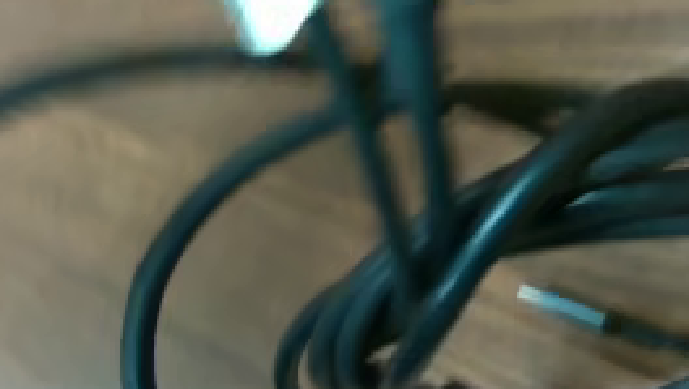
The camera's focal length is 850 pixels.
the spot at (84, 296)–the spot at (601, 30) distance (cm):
27.7
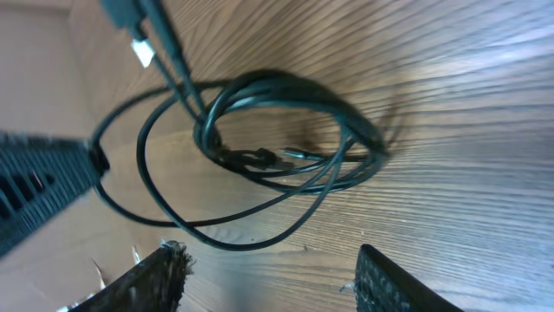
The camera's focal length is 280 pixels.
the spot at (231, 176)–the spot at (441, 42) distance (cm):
28.5
